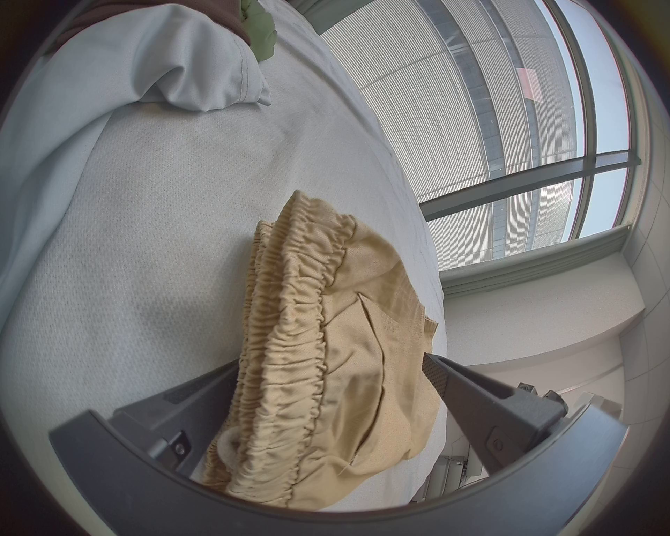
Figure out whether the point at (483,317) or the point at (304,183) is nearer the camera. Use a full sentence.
Of the point at (304,183) and the point at (483,317), the camera is closer to the point at (304,183).

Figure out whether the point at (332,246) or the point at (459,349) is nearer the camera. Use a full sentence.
Of the point at (459,349) and the point at (332,246), the camera is closer to the point at (332,246).

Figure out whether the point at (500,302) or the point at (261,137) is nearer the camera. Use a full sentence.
Of the point at (261,137) and the point at (500,302), the camera is closer to the point at (261,137).

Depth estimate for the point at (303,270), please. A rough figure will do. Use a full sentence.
The point at (303,270) sits 7 centimetres from the camera.

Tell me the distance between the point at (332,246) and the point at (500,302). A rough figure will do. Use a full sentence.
Measured point to point, the point at (332,246) and the point at (500,302) are 222 centimetres apart.

